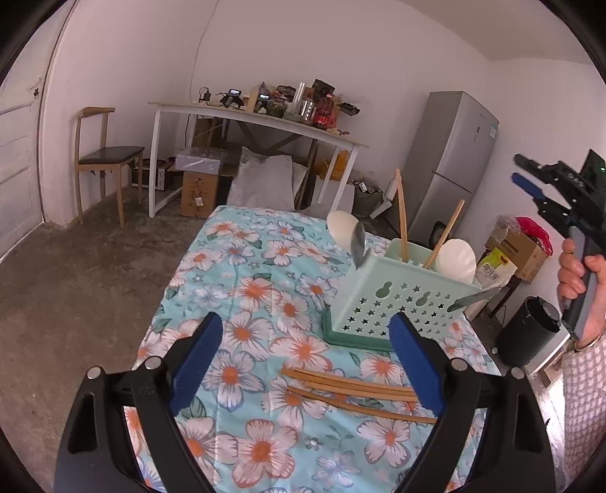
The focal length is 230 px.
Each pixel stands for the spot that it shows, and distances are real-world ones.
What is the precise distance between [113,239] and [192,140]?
3.165 feet

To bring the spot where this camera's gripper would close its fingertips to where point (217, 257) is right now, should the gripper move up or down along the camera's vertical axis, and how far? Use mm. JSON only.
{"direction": "up", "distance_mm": 31}

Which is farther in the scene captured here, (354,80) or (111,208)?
(354,80)

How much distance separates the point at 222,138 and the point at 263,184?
82.1cm

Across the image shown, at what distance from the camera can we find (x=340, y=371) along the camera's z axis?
243 millimetres

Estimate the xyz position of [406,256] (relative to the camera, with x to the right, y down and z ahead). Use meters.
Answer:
(0.125, 0.001, 0.262)

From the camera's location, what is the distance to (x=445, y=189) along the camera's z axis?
1765 mm

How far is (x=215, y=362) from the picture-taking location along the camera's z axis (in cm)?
19.9

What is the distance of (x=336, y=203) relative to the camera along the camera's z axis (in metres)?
1.208

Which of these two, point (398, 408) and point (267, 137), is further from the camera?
point (267, 137)

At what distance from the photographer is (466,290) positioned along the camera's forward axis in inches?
9.39

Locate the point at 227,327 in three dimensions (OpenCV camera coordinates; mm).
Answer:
(-82, 79, 237)

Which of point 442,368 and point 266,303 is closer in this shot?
point 442,368

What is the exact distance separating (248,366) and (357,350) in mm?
135

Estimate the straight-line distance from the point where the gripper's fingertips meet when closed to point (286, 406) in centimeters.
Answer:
12.3

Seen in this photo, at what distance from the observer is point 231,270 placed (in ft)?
1.067

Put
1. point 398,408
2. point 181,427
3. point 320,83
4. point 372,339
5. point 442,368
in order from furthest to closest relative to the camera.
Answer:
point 320,83 → point 372,339 → point 398,408 → point 181,427 → point 442,368

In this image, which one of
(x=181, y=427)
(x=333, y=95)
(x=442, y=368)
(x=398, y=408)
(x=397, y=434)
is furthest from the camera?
(x=333, y=95)

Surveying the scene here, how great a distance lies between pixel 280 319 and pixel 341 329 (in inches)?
2.96

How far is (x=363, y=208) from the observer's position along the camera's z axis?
214.9 cm

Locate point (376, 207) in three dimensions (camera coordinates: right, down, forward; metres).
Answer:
(0.739, -0.483, 2.234)

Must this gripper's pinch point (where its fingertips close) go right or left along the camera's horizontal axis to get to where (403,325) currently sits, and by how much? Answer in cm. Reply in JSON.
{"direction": "right", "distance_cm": 4.4}

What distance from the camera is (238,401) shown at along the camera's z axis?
0.575ft

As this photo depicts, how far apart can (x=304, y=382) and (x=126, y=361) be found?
67.6 cm

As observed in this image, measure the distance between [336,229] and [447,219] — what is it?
2.167 meters

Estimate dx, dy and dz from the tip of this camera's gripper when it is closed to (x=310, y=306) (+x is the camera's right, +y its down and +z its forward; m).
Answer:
(0.009, 0.034, 0.178)

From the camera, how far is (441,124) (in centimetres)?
160.5
